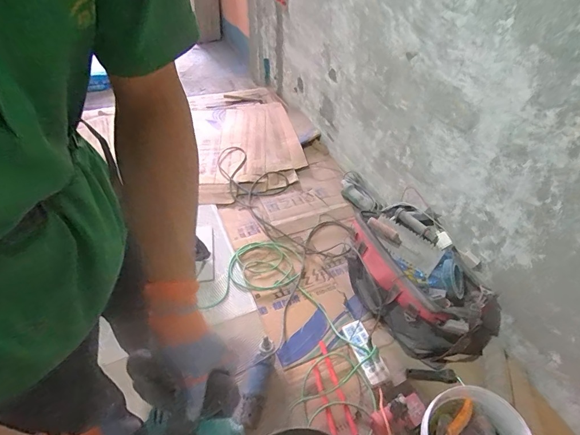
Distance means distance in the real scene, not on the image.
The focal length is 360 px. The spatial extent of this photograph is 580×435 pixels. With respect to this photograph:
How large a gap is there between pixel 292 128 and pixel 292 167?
0.30 metres

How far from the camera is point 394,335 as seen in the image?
120.7 cm

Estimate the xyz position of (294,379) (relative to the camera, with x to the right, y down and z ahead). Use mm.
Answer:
(19, 508, 1149)

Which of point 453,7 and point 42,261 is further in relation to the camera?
point 453,7

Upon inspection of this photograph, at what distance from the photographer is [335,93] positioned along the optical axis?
5.712 ft

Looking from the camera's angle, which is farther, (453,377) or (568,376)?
(453,377)

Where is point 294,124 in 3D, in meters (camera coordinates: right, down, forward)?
(0.034, -0.539, 2.124)

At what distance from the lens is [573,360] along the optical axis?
0.93 meters

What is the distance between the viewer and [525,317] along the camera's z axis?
1.05 metres

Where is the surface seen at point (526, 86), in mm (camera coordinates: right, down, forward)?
(604, -334, 875)

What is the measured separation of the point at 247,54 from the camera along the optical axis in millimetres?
2462

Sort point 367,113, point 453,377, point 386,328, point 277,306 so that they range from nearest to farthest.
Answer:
point 453,377 → point 386,328 → point 277,306 → point 367,113

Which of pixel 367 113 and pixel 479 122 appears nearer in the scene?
pixel 479 122

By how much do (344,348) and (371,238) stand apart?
1.251 ft

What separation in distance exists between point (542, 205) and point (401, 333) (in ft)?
1.89

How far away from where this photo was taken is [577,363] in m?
0.93

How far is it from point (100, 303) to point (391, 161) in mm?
1235

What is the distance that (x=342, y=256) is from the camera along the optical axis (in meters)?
1.48

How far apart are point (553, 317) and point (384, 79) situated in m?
1.00

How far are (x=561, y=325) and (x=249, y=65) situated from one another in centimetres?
228.4

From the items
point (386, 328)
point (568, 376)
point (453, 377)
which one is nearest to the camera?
point (568, 376)

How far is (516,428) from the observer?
79.7cm

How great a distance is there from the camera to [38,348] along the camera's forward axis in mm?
489
